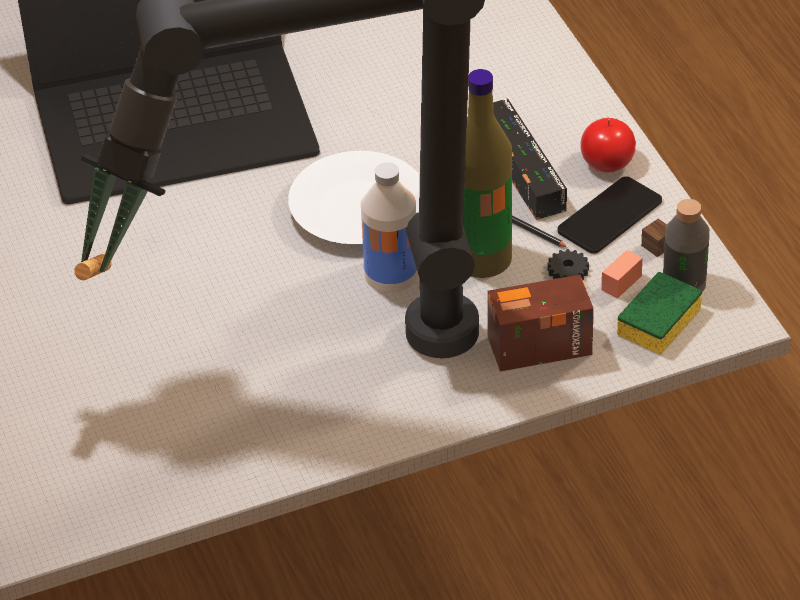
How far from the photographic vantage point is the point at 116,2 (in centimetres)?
371.8

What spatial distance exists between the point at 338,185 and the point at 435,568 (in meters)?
0.66

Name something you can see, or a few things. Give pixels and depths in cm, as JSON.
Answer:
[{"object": "bottle", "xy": [487, 181], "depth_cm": 337.0}, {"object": "box", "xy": [531, 166], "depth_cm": 357.2}]

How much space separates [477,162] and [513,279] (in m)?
0.20

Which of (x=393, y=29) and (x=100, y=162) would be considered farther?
(x=393, y=29)

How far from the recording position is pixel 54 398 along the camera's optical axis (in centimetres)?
335.4

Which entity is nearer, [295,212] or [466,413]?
[466,413]

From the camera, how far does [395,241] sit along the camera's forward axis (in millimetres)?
3409

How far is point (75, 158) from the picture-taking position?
3.65 m

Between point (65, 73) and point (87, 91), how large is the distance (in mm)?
40

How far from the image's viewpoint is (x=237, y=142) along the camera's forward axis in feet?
12.03

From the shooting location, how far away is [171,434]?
330.6 centimetres

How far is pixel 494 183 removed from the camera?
3376mm

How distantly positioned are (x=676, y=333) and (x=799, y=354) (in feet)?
2.99

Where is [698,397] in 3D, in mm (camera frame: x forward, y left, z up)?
(4200, -459, -150)

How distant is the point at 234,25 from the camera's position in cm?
307.8

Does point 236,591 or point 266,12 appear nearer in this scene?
point 266,12

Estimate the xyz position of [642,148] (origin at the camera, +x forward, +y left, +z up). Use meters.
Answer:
(3.653, -0.324, 0.203)
